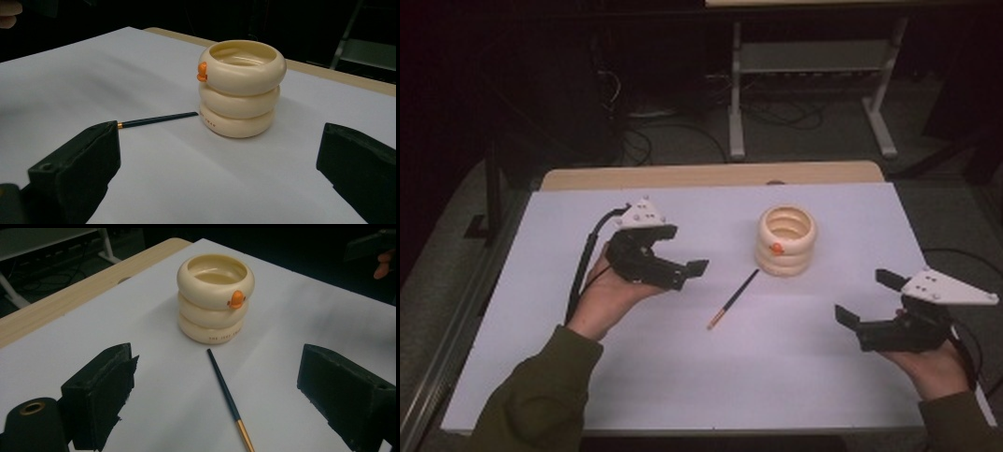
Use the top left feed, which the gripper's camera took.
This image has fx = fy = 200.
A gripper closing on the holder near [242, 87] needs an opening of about 94 mm.
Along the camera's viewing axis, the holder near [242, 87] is 210 mm out.
